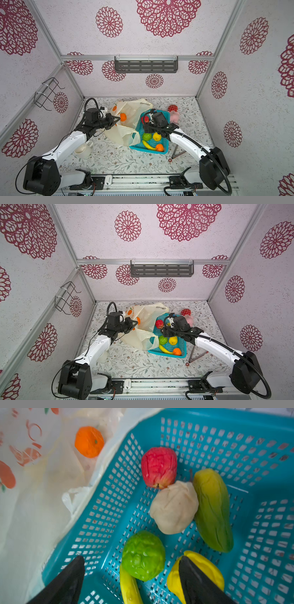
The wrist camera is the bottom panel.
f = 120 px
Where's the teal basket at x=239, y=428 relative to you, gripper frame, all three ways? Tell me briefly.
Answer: Travel 5.3 inches right, 3.6 inches up and 4.0 inches forward.
